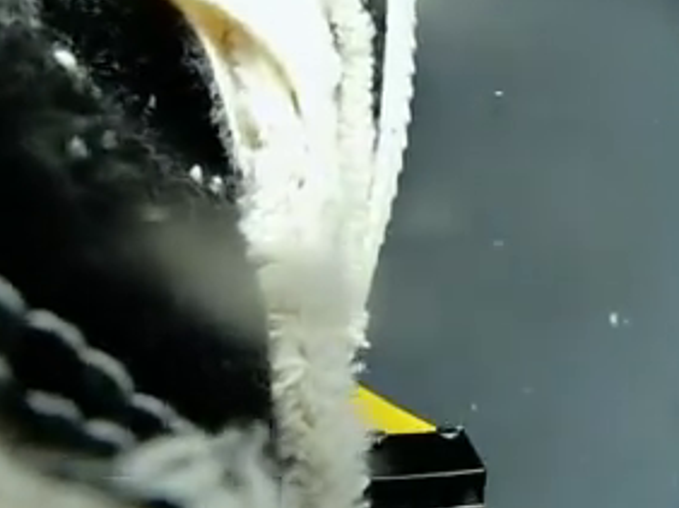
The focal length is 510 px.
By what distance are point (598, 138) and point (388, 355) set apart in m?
0.09

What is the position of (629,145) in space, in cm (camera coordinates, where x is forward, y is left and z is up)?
(14.0, -9.2, 3.2)

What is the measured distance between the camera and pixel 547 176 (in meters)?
0.14

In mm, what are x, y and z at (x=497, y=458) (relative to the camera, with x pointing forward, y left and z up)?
(152, -52, -68)

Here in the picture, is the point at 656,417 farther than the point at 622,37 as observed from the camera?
Yes

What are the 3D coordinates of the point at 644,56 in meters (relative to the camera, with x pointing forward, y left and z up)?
(0.136, -0.101, 0.062)

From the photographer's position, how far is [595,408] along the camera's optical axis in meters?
0.15

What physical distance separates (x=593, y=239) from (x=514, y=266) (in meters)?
0.03

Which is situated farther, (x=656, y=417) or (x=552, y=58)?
(x=656, y=417)

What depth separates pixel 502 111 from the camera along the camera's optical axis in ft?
0.45

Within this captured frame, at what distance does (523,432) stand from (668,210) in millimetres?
87

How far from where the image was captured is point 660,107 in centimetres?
13.9

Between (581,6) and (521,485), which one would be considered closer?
(581,6)

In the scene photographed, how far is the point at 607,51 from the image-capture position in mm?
135

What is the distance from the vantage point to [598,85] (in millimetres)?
137

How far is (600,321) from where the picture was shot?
148mm

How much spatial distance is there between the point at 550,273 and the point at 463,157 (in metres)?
0.04

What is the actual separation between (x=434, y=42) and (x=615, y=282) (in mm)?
94

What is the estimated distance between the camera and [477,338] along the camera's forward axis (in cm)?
14.6

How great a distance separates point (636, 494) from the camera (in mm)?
160

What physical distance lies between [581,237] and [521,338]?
0.117 feet
